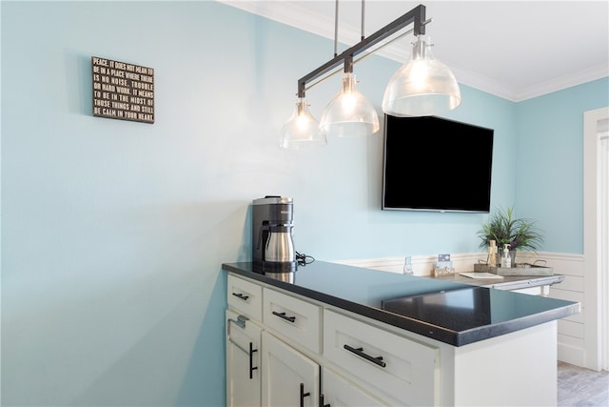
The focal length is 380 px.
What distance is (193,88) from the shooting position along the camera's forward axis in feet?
6.59

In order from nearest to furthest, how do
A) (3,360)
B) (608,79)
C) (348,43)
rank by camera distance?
(3,360), (348,43), (608,79)

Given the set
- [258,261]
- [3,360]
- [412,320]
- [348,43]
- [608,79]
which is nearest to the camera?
[412,320]

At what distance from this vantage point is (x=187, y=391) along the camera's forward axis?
6.43 ft

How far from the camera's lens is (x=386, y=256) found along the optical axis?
270 centimetres

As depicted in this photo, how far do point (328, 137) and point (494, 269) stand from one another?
5.75ft

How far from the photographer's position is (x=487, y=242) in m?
3.37

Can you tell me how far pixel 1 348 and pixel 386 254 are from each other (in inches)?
86.0

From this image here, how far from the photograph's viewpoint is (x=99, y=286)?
1742 mm

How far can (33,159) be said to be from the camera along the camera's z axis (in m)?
1.62

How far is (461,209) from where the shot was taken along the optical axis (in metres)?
3.07

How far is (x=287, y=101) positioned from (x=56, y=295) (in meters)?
1.57

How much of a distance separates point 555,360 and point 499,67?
2.71m

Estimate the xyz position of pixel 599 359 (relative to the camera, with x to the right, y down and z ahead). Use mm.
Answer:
(2392, 1268, 3053)

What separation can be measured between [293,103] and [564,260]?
2775 millimetres

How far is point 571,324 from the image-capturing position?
323cm

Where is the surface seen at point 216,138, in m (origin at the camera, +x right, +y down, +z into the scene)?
(-0.48, -0.36, 2.07)

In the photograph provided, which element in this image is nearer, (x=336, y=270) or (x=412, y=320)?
(x=412, y=320)

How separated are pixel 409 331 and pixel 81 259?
1.50 meters

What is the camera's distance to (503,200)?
3.56 metres

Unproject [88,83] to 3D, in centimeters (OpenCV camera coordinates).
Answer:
(-100, -55, 174)

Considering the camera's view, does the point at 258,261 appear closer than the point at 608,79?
Yes
